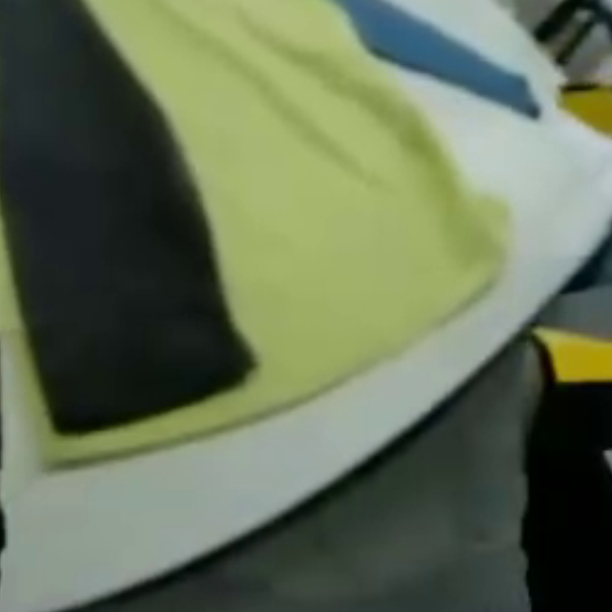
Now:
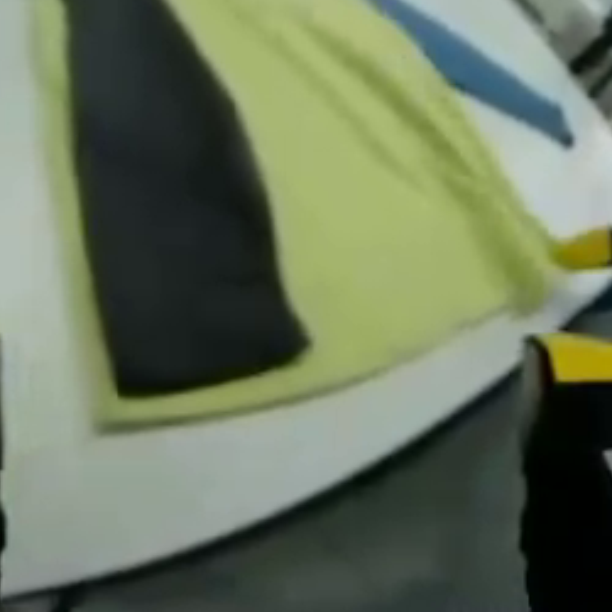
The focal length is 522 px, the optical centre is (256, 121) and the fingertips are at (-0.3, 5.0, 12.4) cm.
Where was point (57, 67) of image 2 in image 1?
out of view
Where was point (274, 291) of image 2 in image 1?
[217, 314]
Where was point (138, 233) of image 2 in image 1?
[67, 265]
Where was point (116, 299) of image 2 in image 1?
[48, 337]
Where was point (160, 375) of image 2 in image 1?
[99, 410]
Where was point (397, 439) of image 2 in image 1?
[347, 461]
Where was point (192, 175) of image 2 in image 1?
[122, 198]
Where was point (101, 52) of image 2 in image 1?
[23, 75]
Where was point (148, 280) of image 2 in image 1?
[80, 313]
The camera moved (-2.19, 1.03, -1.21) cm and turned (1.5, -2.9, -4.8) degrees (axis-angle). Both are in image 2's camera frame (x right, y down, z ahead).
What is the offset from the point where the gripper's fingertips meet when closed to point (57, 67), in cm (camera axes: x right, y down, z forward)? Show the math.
Match in image 1: out of view, so can't triangulate
Depth ≈ 24.6 cm
Right of the camera ≈ -9.9 cm
Down from the camera ≈ -2.7 cm
Offset = (right, down, depth) − fingertips = (-9.9, -2.7, 24.6) − (-0.3, 5.0, 12.4) = (-9.6, -7.7, 12.2) cm
Would closing now pinch that exact spot? no
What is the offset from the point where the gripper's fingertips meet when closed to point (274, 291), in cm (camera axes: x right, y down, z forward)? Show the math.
Match in image 1: (217, 314)
Lens distortion: too large to triangulate
Depth ≈ 22.6 cm
Right of the camera ≈ 0.8 cm
Down from the camera ≈ 7.7 cm
Offset = (right, down, depth) − fingertips = (0.8, 7.7, 22.6) − (-0.3, 5.0, 12.4) = (1.1, 2.7, 10.2) cm
Would closing now pinch that exact spot? no
